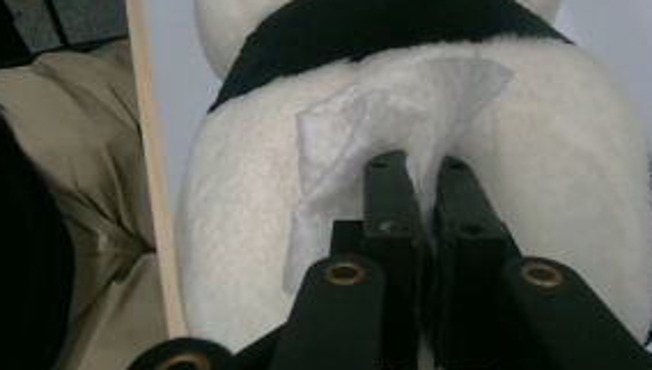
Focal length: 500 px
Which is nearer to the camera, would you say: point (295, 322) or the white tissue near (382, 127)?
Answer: point (295, 322)
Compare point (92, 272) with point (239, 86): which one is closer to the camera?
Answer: point (239, 86)
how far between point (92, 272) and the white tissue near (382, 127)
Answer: 12.1 inches
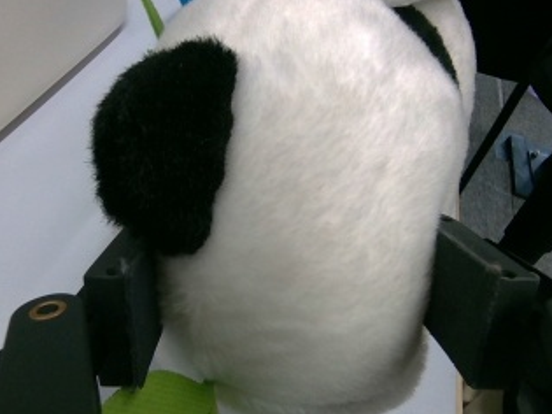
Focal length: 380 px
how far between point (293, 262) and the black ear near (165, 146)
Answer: 1.1 inches
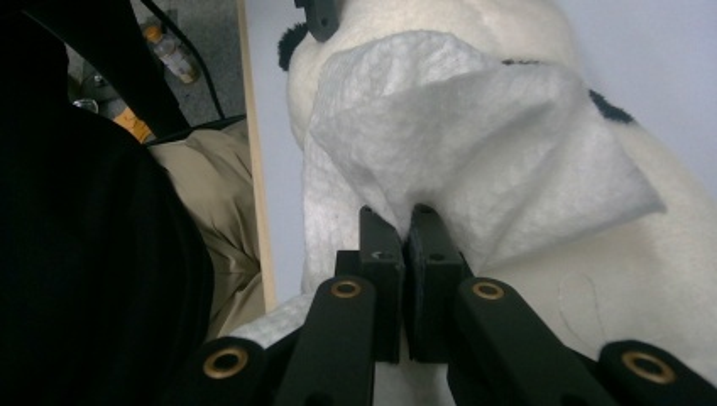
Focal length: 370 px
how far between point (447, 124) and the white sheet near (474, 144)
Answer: 0.4 inches
